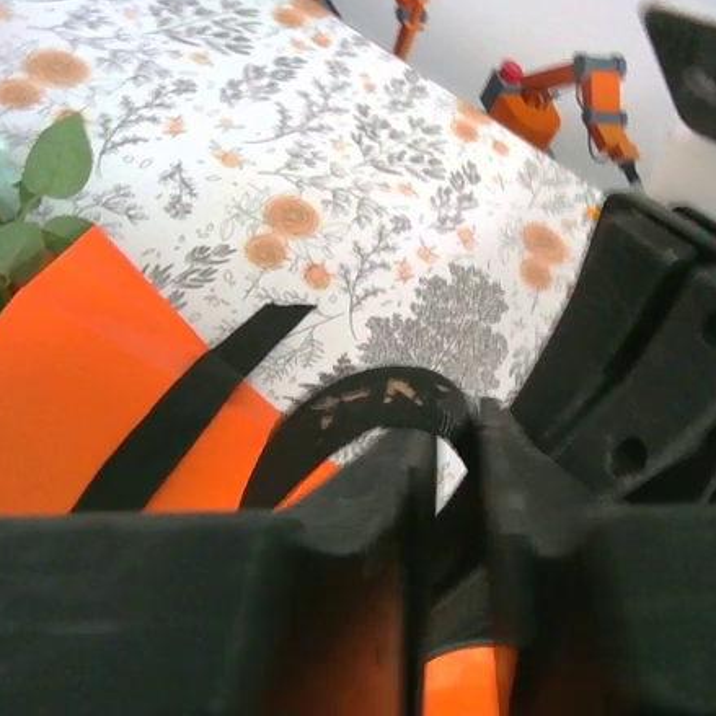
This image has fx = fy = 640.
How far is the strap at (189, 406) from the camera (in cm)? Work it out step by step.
Physical size ≈ 2.5 cm
Edges: (170, 390), (210, 424)
Size in the image = √((210 − 170)² + (424 − 390)²) = 52 px
Distance from the camera = focal length × physical size ÷ size in the image = 640 × 2.5 ÷ 52 = 30.8 cm
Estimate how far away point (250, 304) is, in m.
0.414
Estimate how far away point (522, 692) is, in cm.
7.0
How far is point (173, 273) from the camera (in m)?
0.405
